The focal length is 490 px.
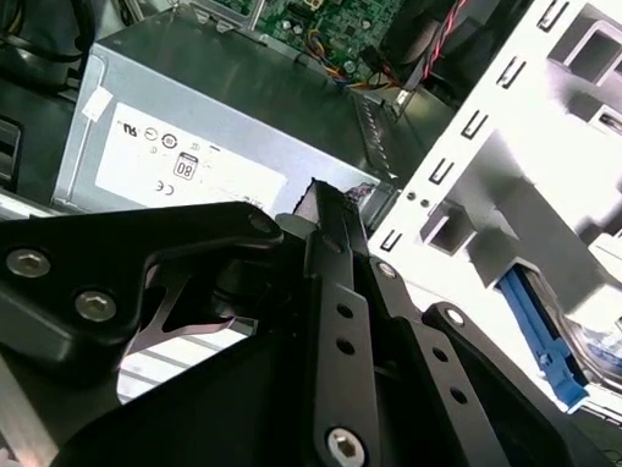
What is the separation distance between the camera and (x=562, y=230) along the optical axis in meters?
0.319

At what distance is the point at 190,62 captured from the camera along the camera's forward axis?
0.220 m

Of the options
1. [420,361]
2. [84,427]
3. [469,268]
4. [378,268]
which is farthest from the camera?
[469,268]

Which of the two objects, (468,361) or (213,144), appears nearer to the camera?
(468,361)

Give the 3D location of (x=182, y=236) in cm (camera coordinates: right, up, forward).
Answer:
(-2.6, -0.1, 9.5)

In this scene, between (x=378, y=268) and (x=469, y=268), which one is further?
(x=469, y=268)

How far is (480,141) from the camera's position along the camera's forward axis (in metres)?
0.191

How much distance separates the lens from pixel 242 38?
31.0 centimetres

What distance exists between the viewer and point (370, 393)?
0.241 feet

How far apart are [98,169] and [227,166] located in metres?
0.058

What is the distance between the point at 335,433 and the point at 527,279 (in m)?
0.341

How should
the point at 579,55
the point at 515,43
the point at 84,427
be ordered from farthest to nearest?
the point at 579,55 → the point at 515,43 → the point at 84,427

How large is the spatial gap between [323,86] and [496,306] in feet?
0.895

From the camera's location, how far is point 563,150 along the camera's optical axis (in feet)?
1.217

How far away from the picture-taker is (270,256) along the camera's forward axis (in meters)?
0.112

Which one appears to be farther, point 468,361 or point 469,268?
point 469,268

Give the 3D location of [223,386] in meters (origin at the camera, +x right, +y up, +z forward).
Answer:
(-0.014, -0.024, 0.073)

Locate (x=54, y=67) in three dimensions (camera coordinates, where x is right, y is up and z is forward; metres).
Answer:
(-0.180, 0.116, 0.331)

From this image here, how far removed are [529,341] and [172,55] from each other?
0.942ft

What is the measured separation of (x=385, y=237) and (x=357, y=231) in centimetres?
7.8

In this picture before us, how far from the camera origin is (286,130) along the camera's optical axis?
210mm

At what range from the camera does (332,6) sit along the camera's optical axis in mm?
306

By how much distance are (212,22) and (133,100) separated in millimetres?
129
